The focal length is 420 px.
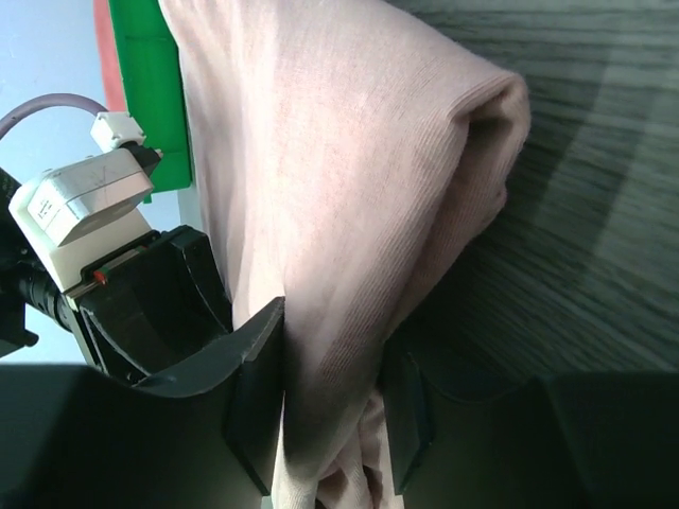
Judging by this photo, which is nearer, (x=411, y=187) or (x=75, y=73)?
(x=411, y=187)

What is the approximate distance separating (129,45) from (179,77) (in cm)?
5.8

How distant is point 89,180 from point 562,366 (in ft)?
0.629

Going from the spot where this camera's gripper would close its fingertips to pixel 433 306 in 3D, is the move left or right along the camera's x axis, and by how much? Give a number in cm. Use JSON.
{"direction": "right", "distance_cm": 3.1}

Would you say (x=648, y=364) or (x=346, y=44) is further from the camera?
(x=346, y=44)

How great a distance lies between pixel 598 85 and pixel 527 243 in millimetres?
34

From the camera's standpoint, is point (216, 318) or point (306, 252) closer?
point (306, 252)

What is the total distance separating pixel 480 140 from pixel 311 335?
0.066m

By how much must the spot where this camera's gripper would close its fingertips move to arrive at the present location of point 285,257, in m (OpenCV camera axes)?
(-0.015, -0.017, -0.013)

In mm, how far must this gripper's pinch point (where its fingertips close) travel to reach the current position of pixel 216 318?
126

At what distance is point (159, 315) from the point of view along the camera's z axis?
0.245 metres

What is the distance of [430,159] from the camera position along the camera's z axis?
8.2 centimetres

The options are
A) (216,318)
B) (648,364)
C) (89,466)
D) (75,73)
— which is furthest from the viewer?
(75,73)

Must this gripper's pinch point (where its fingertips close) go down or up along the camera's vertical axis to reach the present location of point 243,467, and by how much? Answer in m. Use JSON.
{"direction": "down", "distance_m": 0.023}

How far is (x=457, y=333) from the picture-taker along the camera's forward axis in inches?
4.69

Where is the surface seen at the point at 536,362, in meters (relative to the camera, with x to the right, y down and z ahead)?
(0.045, 0.025, 0.096)

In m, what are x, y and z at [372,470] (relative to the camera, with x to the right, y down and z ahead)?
(0.012, 0.079, 0.151)

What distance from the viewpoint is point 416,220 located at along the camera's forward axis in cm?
8.8

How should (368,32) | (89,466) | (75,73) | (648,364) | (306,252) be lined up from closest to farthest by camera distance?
1. (89,466)
2. (648,364)
3. (368,32)
4. (306,252)
5. (75,73)

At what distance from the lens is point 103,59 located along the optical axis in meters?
0.585

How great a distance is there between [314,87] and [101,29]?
0.593 m

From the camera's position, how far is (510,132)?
0.081 meters

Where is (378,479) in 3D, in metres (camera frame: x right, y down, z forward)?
(0.014, 0.083, 0.152)

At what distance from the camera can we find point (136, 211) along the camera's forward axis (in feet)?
0.755

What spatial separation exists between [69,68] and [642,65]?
29.58 inches

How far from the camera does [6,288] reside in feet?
0.876

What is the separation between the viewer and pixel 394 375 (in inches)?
4.09
